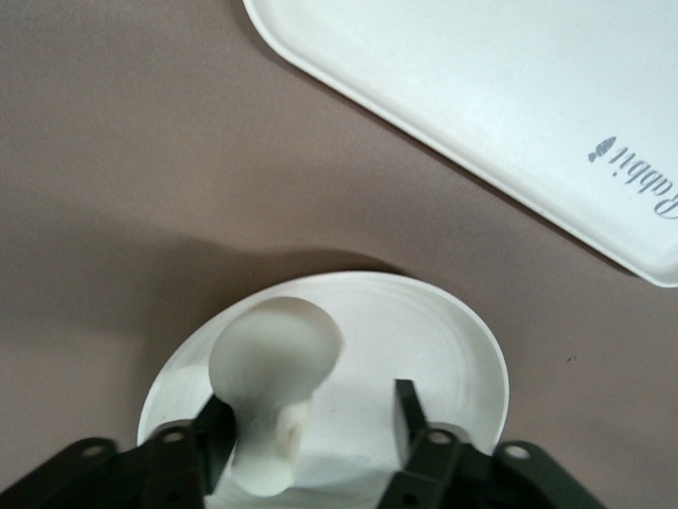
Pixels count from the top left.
plate pixel = (424, 339)
the spot at pixel (531, 52) depth from viewpoint (inches) = 7.0
pixel of the tray = (477, 105)
